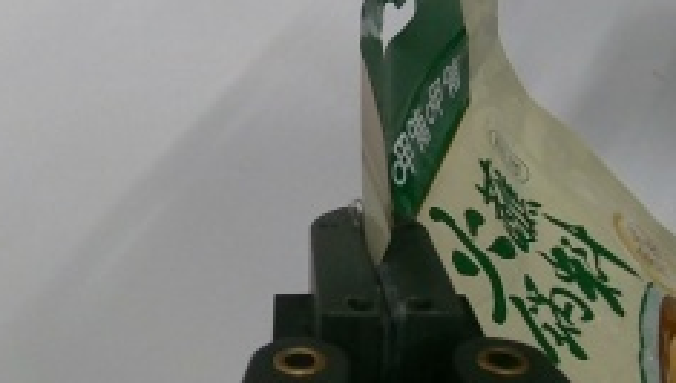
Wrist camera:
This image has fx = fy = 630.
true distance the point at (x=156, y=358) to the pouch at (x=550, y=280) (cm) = 12
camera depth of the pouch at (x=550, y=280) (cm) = 15
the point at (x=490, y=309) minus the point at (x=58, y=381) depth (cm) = -6
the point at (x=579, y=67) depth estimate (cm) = 27
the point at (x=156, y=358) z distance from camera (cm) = 19
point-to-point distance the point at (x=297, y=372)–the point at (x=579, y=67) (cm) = 23
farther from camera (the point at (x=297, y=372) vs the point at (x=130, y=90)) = point at (x=130, y=90)
